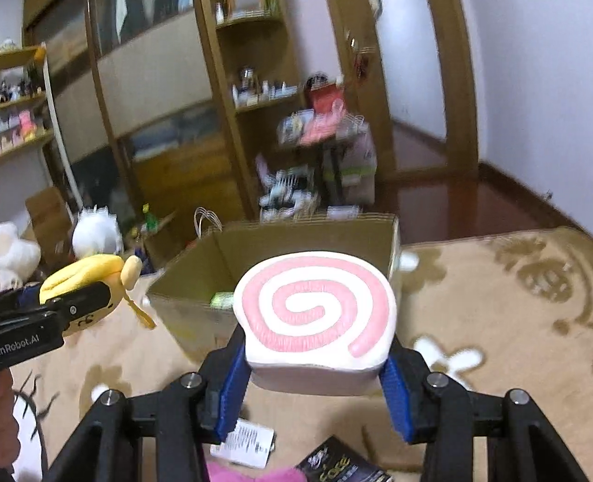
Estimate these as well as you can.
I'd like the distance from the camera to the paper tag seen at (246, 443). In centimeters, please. 20.2 cm
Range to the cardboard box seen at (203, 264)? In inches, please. 14.3 in
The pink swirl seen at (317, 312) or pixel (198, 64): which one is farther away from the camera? pixel (198, 64)
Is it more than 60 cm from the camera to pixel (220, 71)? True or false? true
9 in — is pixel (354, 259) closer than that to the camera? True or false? true
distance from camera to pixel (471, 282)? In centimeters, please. 31.4 cm
